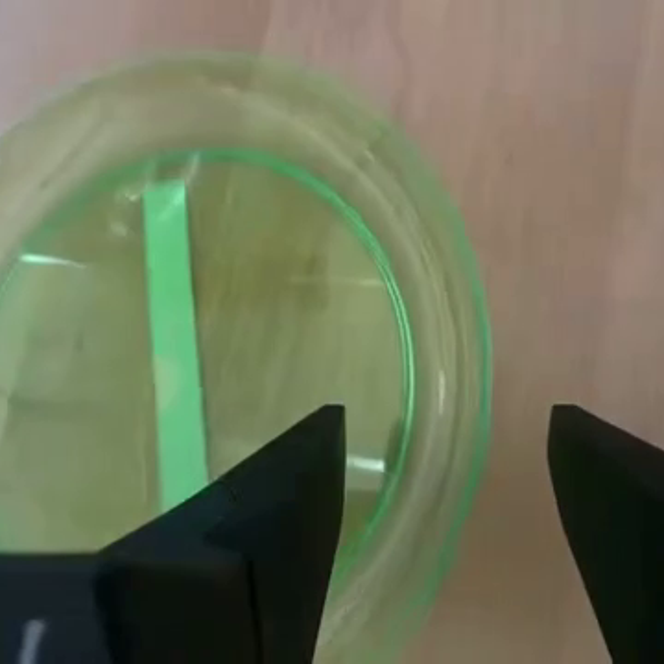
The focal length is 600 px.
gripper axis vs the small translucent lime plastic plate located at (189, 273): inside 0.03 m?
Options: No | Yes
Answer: No
